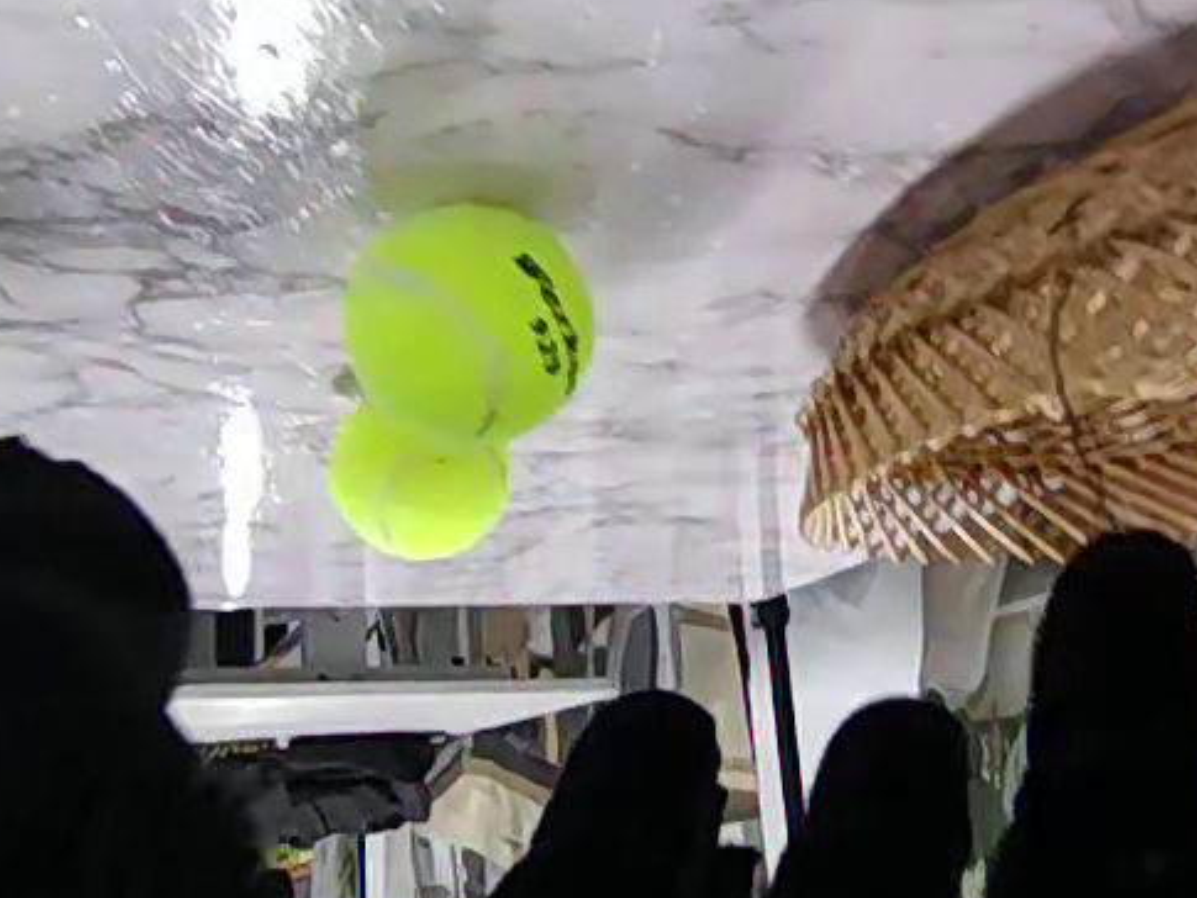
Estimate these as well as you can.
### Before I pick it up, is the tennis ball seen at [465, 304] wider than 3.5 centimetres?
yes

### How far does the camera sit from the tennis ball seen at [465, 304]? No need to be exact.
roughly 33 centimetres

